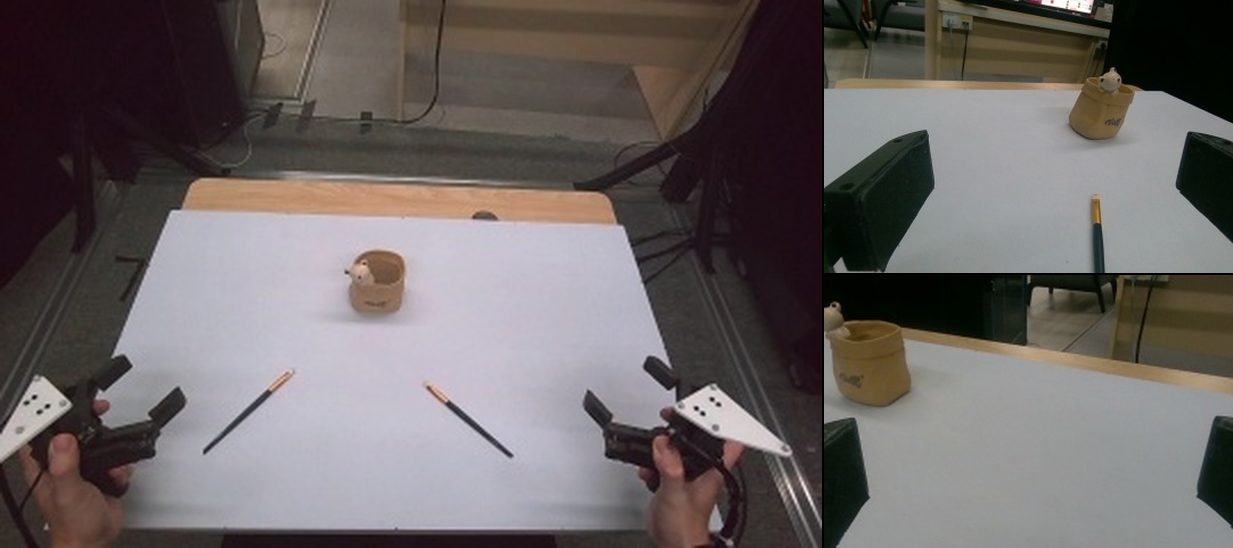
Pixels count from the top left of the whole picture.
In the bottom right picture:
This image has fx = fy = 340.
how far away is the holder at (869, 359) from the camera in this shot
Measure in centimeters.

35.0 cm

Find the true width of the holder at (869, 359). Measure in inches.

3.1 in

